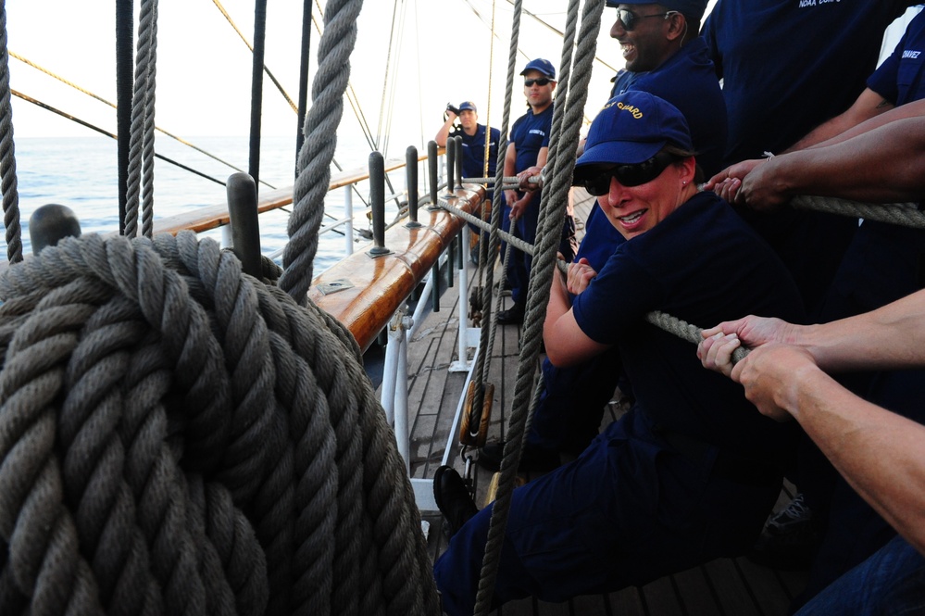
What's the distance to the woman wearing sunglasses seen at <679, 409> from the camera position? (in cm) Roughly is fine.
121 centimetres
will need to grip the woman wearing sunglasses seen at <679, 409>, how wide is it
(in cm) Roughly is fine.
45 centimetres
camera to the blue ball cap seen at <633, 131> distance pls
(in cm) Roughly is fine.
126 centimetres
